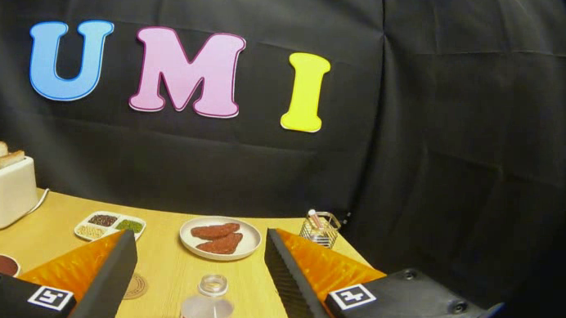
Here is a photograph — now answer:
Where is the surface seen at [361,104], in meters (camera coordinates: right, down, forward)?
(0.306, -0.221, 0.966)

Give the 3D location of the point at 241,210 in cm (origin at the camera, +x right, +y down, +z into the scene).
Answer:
(-13.3, 20.3, 89.7)

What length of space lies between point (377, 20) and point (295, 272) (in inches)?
45.13

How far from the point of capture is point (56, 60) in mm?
563

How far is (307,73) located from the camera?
864mm

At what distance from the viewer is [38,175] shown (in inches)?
24.66

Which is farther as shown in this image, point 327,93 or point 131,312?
point 327,93

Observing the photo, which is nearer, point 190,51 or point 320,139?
point 190,51

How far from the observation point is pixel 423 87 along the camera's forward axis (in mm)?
859

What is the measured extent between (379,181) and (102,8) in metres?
1.218

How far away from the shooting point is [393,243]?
0.918 meters

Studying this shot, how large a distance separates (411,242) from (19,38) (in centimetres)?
162.3

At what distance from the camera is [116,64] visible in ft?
2.116

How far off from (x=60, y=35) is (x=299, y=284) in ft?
3.183

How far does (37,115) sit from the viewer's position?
0.583 metres

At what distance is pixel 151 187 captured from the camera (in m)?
0.776

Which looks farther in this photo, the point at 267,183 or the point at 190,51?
the point at 267,183

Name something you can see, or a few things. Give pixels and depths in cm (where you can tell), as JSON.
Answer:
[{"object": "round coaster", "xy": [135, 286]}, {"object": "sectioned tray", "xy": [109, 225], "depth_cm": 53.0}, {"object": "bottle", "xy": [205, 314]}, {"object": "plate", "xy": [219, 239], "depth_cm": 61.5}, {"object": "small wire holder", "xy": [322, 227]}]
